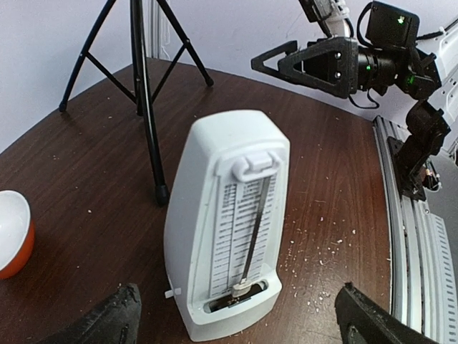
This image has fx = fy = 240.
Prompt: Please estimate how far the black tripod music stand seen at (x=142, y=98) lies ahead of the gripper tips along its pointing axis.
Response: That'd be 8.6 inches.

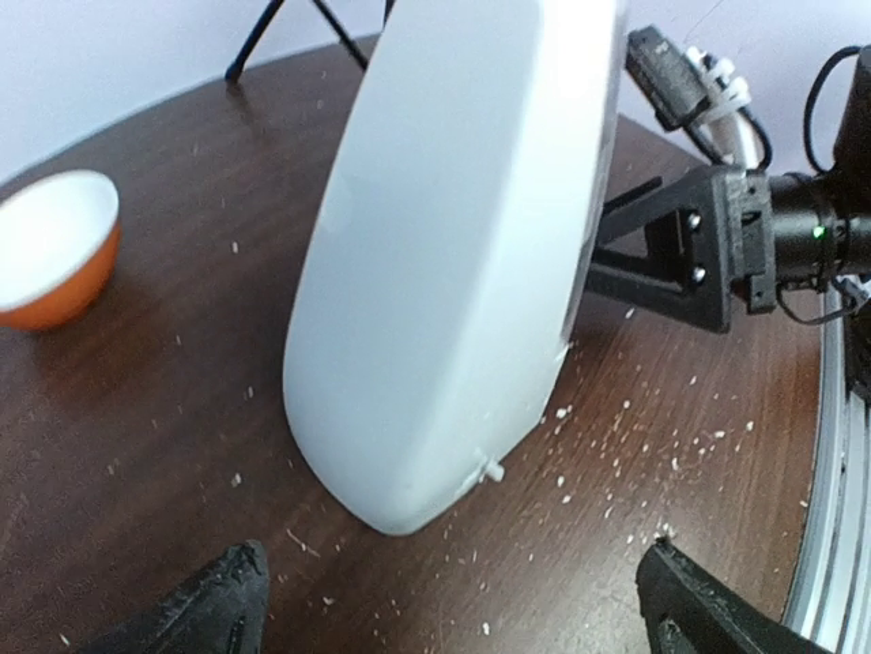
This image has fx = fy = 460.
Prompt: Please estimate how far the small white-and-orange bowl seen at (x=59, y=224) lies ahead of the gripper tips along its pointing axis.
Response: That'd be 6.6 inches.

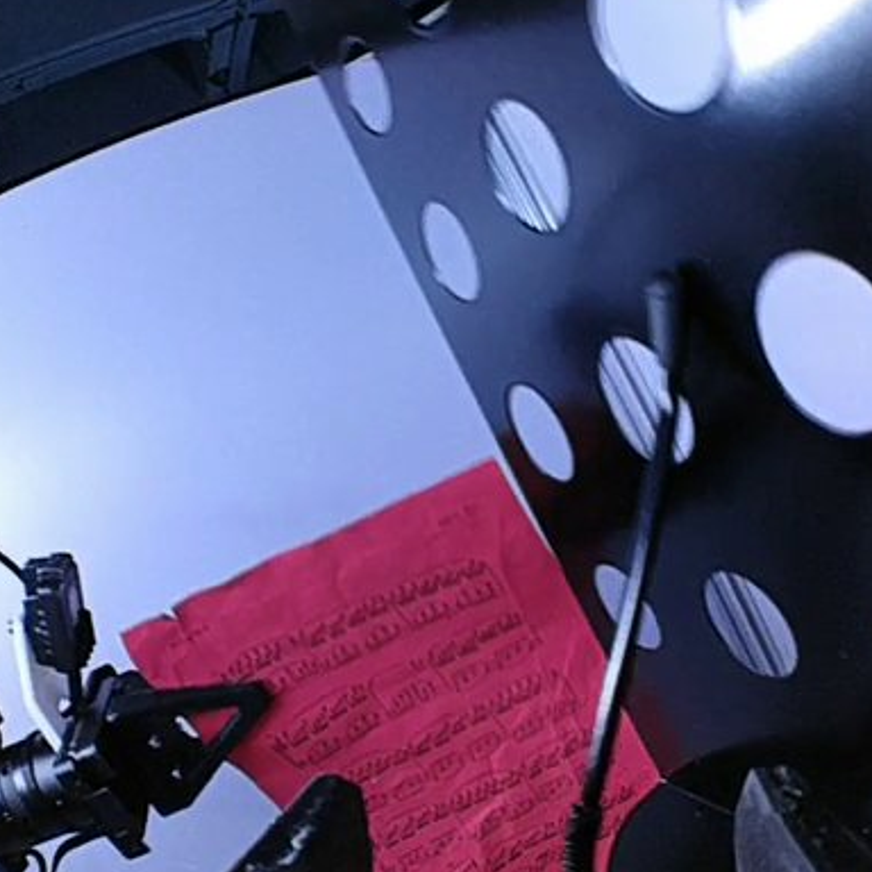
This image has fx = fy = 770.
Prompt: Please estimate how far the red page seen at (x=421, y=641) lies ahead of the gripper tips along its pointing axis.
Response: That'd be 8.3 inches.

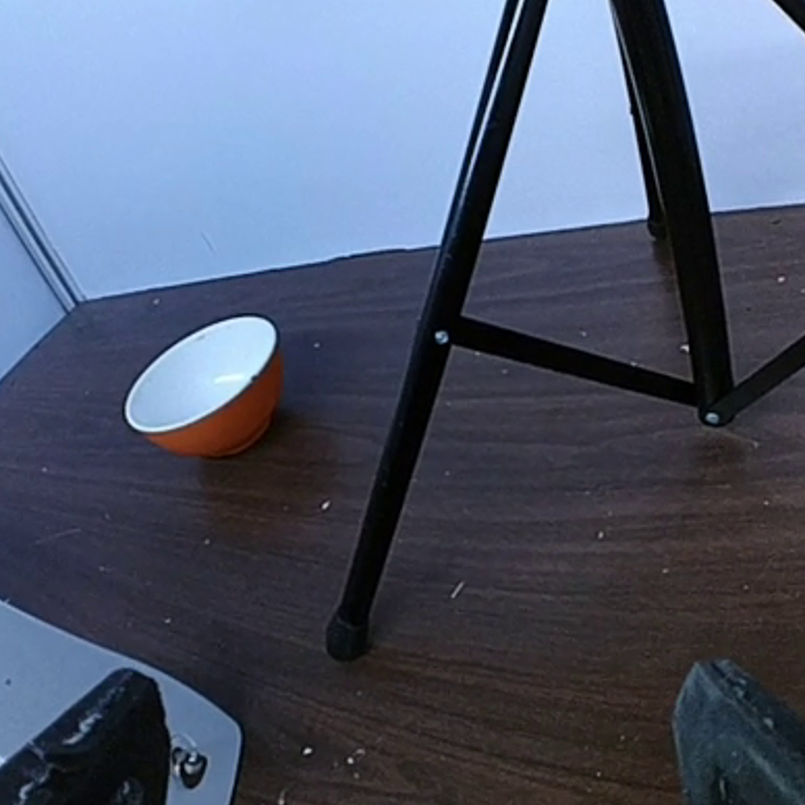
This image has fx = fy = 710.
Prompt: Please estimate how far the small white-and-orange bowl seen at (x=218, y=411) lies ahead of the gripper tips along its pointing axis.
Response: That'd be 11.7 inches.

